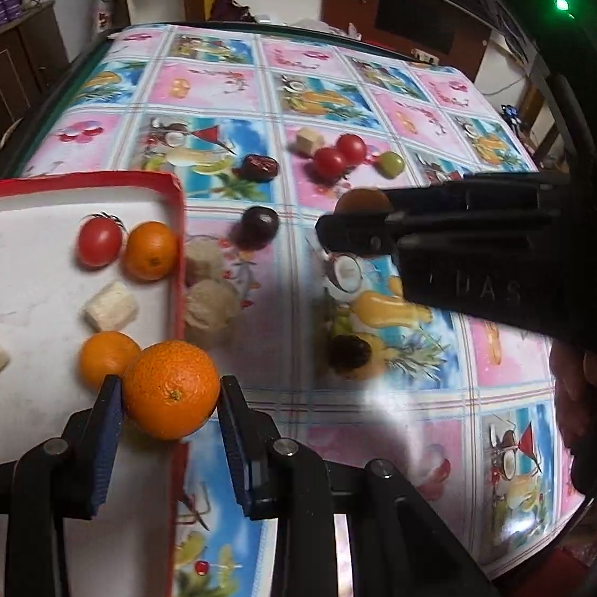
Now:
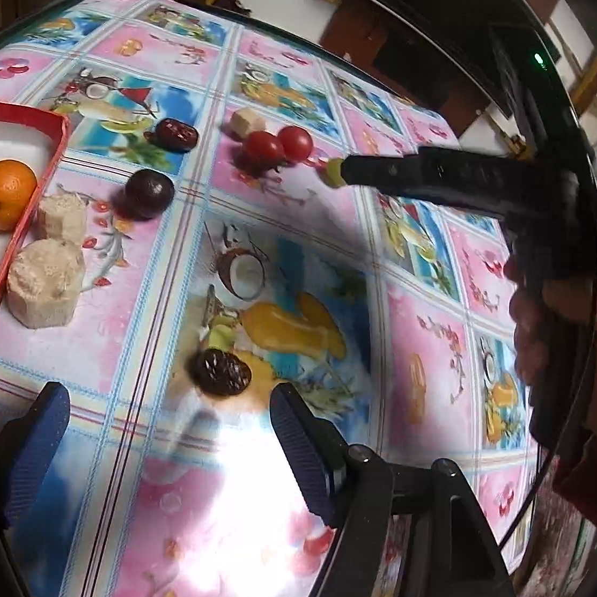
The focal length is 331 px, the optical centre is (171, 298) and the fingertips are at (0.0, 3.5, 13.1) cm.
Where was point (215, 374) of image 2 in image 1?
[346, 354]
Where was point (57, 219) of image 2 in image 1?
[204, 263]
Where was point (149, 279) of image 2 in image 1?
[279, 294]
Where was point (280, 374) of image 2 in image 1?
[388, 344]
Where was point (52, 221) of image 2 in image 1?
[200, 265]
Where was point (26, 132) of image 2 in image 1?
[137, 192]
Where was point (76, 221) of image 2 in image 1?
[217, 261]
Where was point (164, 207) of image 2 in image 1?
[274, 234]
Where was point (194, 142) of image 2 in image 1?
[276, 171]
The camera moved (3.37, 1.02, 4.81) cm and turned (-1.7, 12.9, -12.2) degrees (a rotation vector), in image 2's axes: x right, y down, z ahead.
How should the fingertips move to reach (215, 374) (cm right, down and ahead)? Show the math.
In image 1: (346, 354)
Lens distortion: too large to triangulate
Depth by eye ≈ 14.1 cm
Right of the camera = (x − centre x) × depth ÷ focal length = (215 − 171) × 14.1 ÷ 331 = 1.9 cm
Down from the camera = (y − centre y) × depth ÷ focal length = (374 − 298) × 14.1 ÷ 331 = 3.2 cm
From the fingertips = (right, down, depth) − fingertips = (1.9, 3.2, 14.1) − (0.0, 3.5, 13.1) = (1.9, -0.3, 1.0) cm
Between the fingers? maybe
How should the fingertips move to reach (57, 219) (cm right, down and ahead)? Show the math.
In image 1: (204, 263)
Lens distortion: too large to triangulate
Depth by eye ≈ 14.4 cm
Right of the camera ≈ -5.3 cm
Down from the camera ≈ -3.6 cm
From the fingertips = (right, down, depth) − fingertips = (-5.3, -3.6, 14.4) − (0.0, 3.5, 13.1) = (-5.3, -7.1, 1.3) cm
Between the fingers? no
